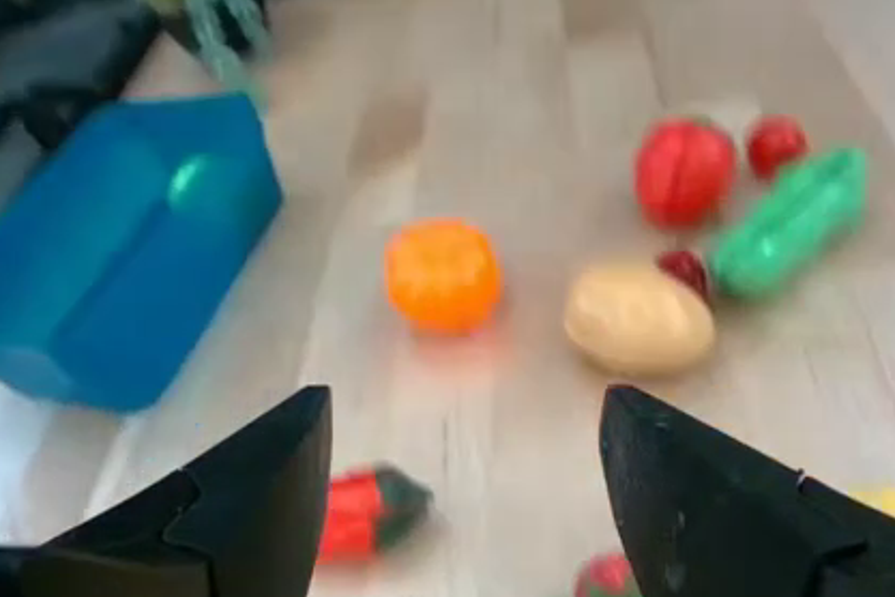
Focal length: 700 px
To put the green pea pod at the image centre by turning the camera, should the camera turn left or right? Right.
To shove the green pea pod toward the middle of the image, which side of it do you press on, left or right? Right.
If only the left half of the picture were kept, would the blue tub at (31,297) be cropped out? No.
